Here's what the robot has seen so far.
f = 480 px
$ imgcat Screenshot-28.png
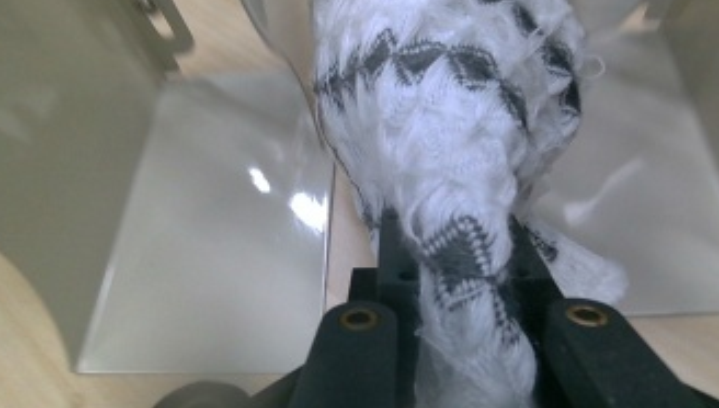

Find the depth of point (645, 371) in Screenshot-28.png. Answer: 58mm.
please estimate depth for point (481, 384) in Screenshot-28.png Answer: 72mm.
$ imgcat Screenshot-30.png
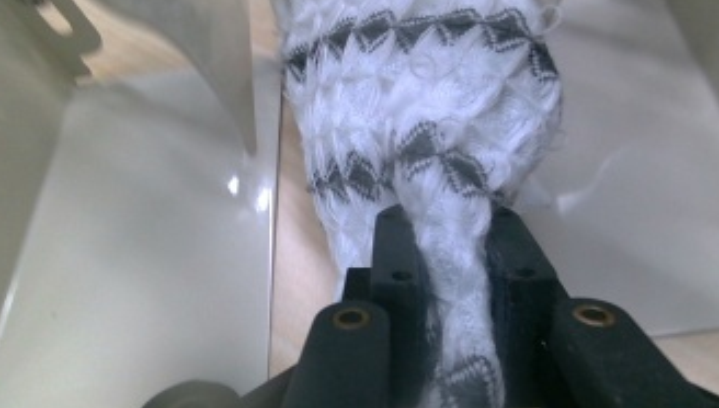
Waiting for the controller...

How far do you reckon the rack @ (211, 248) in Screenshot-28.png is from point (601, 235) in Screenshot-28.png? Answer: 147mm.
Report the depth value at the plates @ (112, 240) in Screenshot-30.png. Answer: 163mm.
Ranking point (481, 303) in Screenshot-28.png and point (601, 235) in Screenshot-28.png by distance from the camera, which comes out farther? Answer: Point (601, 235) in Screenshot-28.png.
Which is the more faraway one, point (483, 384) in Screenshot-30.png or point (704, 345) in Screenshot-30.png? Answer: Point (704, 345) in Screenshot-30.png.
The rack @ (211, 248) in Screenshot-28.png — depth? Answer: 188mm.
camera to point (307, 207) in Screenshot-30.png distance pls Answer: 157mm.
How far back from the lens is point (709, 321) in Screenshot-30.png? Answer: 119mm.
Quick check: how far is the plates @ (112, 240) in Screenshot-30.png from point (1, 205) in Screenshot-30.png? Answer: 35mm.
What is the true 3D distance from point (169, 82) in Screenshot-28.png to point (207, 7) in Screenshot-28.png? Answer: 54mm.
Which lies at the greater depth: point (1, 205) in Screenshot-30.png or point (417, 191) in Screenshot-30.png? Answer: Point (1, 205) in Screenshot-30.png.
